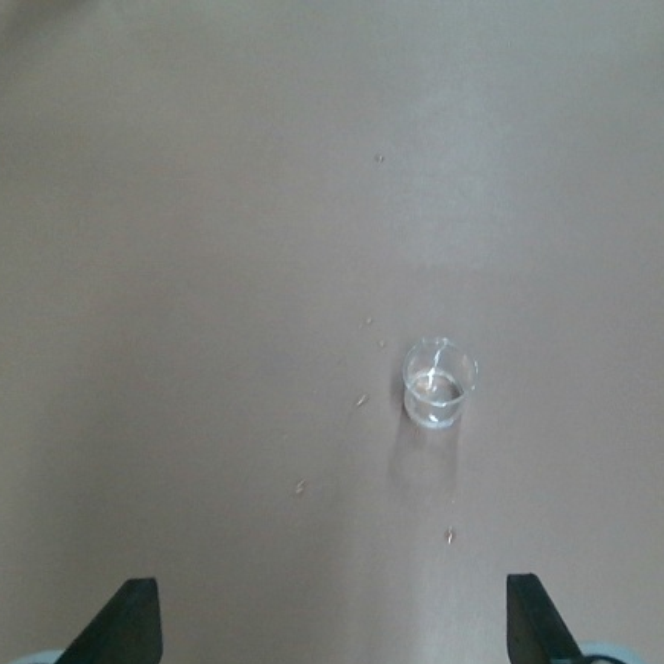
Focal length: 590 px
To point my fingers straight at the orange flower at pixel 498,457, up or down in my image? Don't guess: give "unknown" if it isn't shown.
unknown
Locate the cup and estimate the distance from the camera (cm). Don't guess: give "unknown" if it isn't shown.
440,383, 46.0 centimeters
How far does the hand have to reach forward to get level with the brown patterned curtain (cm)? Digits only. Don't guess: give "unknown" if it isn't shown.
unknown
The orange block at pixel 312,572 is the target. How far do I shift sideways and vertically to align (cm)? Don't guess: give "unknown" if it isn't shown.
unknown
